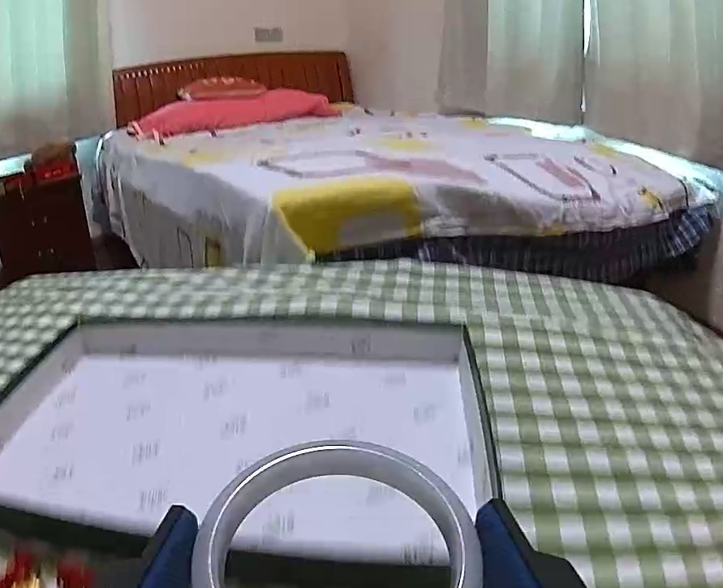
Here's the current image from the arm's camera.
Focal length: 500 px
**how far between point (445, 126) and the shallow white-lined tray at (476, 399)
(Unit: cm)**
160.9 centimeters.

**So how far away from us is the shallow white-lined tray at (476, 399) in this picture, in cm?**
28.9 centimeters.

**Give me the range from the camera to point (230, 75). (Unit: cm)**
246.9 centimeters.

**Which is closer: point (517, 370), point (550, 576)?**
Point (550, 576).

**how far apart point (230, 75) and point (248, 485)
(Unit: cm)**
274.6 centimeters.

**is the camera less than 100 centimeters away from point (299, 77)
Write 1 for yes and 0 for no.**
0

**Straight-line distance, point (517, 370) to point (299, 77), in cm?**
272.0 centimeters.

